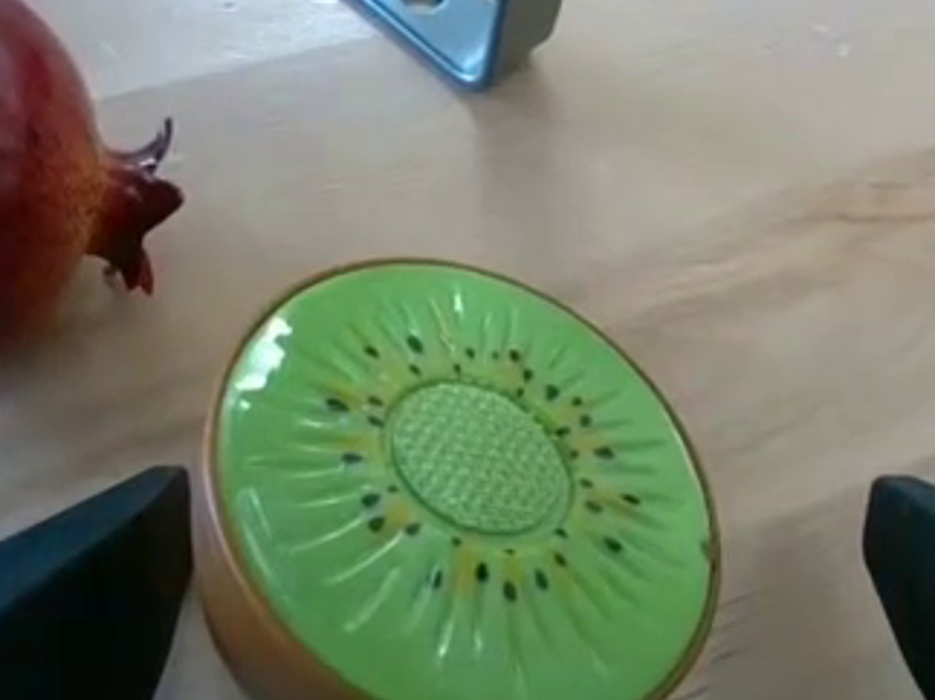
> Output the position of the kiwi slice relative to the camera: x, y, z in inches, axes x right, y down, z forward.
[0.1, 0.5, 3.1]
